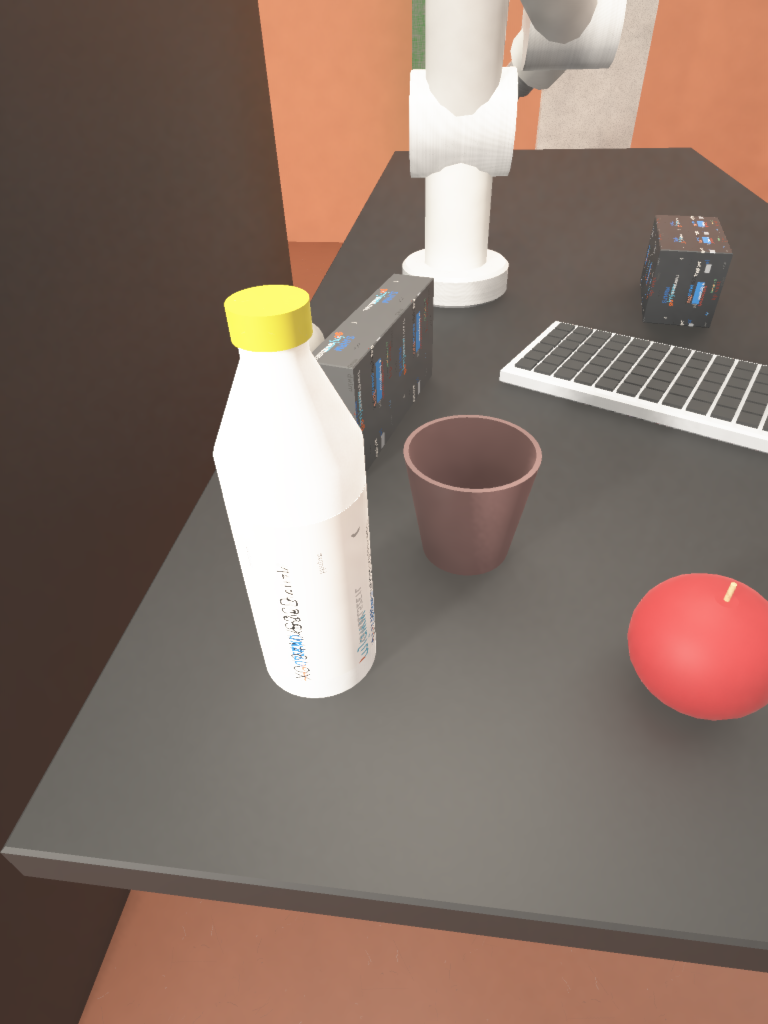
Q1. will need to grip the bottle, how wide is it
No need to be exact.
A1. 2 in

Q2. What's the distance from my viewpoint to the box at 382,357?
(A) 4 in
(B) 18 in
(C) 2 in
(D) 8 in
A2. (B) 18 in

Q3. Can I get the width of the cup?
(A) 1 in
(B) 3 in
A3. (B) 3 in

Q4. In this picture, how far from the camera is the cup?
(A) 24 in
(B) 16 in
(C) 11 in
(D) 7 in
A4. (B) 16 in

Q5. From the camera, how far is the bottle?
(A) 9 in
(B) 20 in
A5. (A) 9 in

